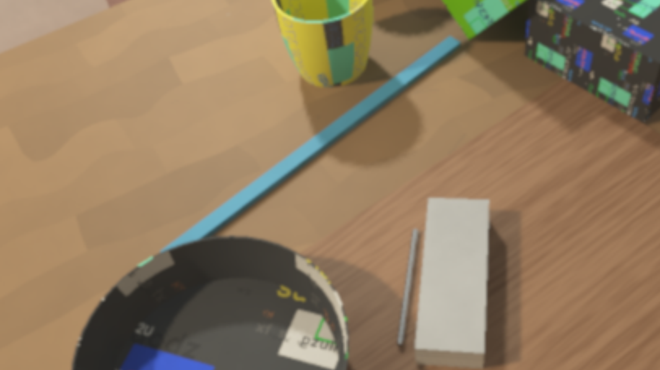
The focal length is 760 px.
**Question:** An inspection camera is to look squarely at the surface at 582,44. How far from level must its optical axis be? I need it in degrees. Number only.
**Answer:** 0

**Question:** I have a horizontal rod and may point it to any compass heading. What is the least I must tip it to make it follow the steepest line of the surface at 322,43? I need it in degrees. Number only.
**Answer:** 87

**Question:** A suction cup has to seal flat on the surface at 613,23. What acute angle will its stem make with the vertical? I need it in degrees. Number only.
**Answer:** 0

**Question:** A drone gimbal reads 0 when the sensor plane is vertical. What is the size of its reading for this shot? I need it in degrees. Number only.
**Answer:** 49

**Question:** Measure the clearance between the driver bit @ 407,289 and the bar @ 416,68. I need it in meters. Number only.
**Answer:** 0.092

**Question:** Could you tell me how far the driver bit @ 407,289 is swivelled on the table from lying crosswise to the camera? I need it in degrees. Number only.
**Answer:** 80

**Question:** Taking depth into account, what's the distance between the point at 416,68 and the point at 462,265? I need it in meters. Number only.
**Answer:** 0.181

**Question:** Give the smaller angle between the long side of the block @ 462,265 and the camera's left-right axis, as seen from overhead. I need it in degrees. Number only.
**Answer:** 82

